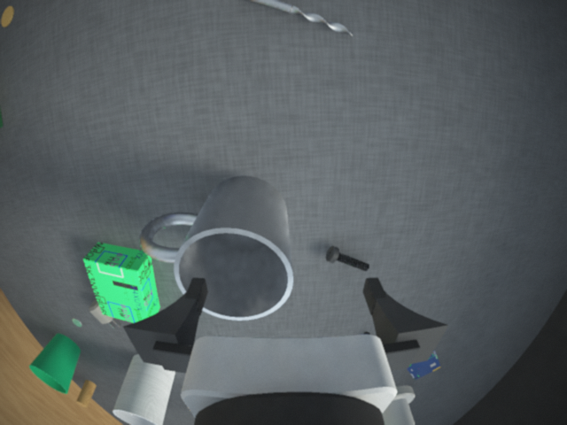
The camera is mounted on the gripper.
Depth of the coin at (77, 322) from the viewer in m?
about 0.291m
In three-dimensional space, how far apart are the plug at (103, 318) and the card at (424, 367) in m?
about 0.492m
Is the box at (122, 282) farther from the camera than the plug at (103, 318)? (yes/no)
no
Between the bolt at (345, 258) and the card at (424, 367), which is at greater depth?
the card
Give me the difference in range between point (135, 173) and point (283, 60), the first being farther. [m]
about 0.033m
Please determine how far apart the bolt at (345, 258) and the box at (122, 282) are. [m]
about 0.209m
